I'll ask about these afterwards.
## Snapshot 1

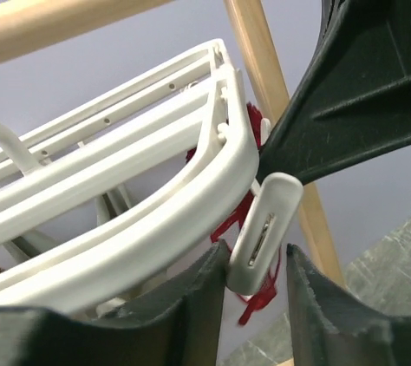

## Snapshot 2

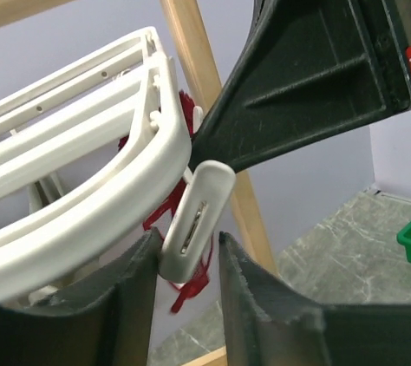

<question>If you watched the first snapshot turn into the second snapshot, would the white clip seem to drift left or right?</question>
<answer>left</answer>
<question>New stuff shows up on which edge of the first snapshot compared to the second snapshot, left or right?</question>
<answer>left</answer>
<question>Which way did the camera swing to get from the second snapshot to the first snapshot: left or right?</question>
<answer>left</answer>
